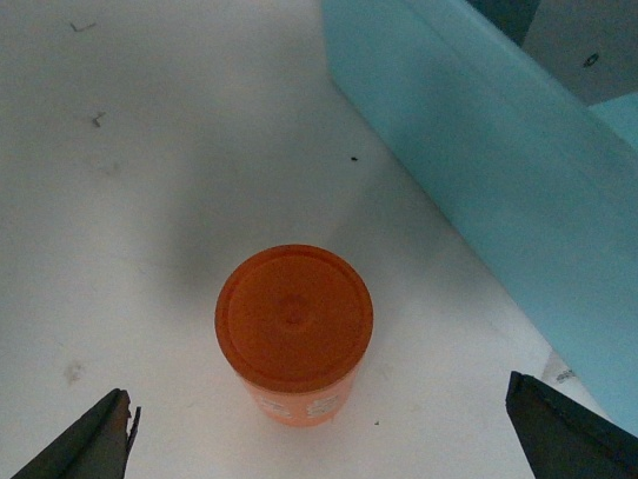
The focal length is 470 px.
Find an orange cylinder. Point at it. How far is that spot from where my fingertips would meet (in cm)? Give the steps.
Where the fingertips would meet: pixel (298, 393), depth ≈ 10.0 cm
Orange cylinder: pixel (293, 317), depth ≈ 13.2 cm
Ahead = object depth - fingertip depth = 13.2 - 10.0 = 3.2 cm
Right of the fingertips ≈ 0.1 cm
Down from the fingertips ≈ -1.4 cm
Distance = √(ahead² + right² + down²) = √(3.2² + 0.1² + (-1.4)²) = 3.5 cm
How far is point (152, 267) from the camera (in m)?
0.232
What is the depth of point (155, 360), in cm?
21.3
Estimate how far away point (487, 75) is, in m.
0.154
